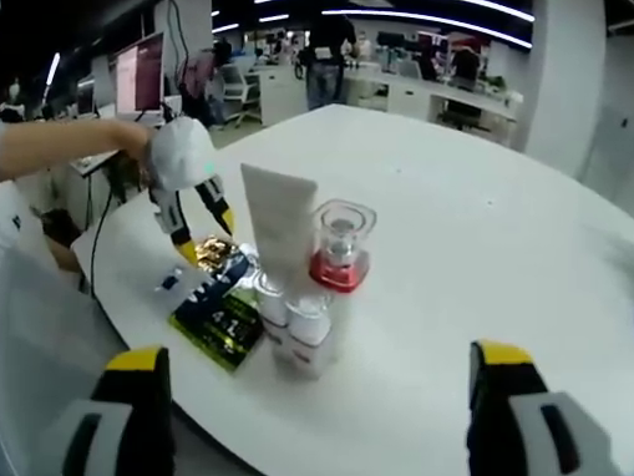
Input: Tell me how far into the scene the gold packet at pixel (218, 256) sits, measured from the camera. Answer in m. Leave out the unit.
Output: 0.364
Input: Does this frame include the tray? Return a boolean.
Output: false
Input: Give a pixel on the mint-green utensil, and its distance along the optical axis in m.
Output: no mint-green utensil in view
